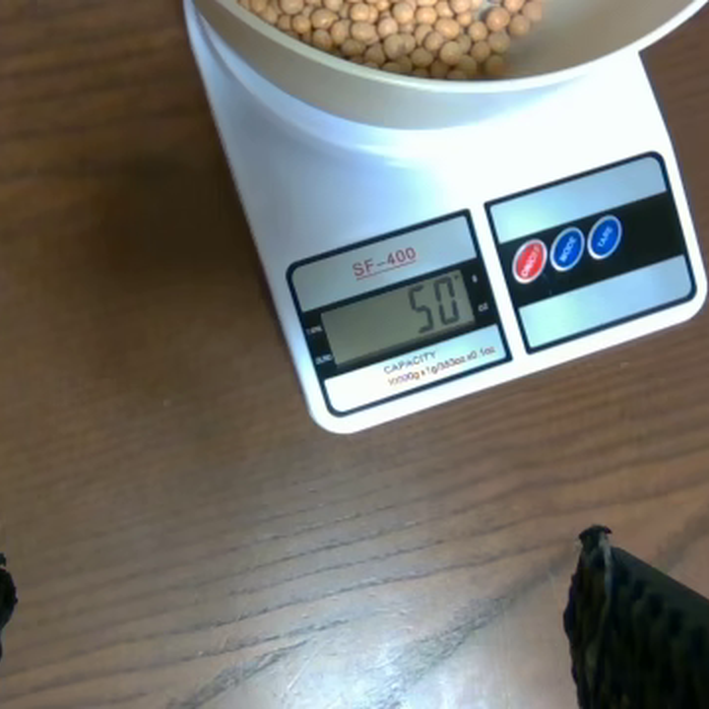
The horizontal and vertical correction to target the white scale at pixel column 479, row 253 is 6.5 cm right and 0.6 cm up.
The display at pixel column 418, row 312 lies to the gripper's right.
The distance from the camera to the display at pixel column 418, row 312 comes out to 22.1 cm.
